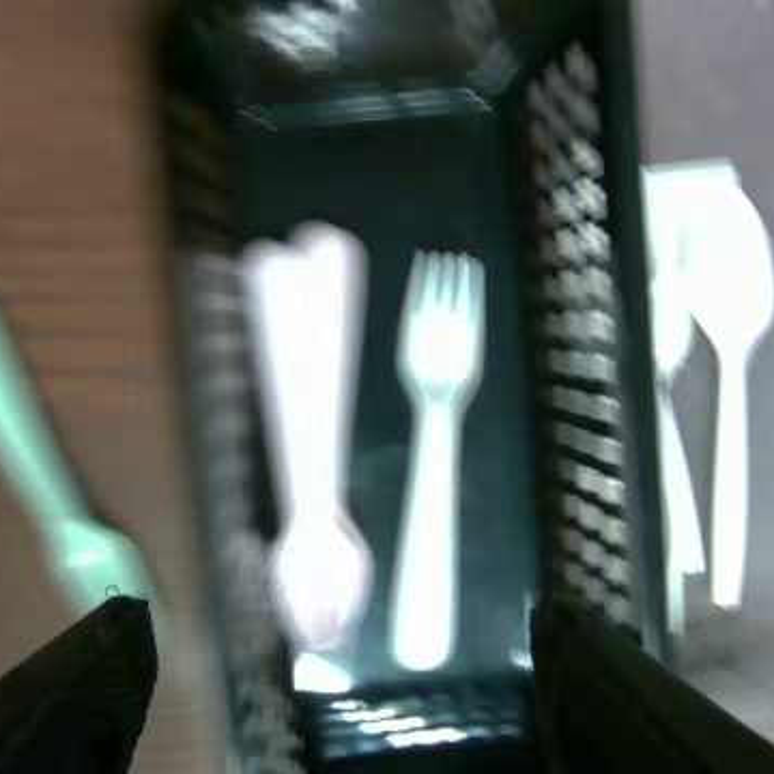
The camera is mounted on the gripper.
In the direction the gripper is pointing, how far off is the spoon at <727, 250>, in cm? Approximately 19.5 cm.
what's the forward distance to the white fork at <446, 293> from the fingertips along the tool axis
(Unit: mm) 180 mm ahead.
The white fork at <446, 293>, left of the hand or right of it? My answer: right.
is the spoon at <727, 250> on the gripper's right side yes
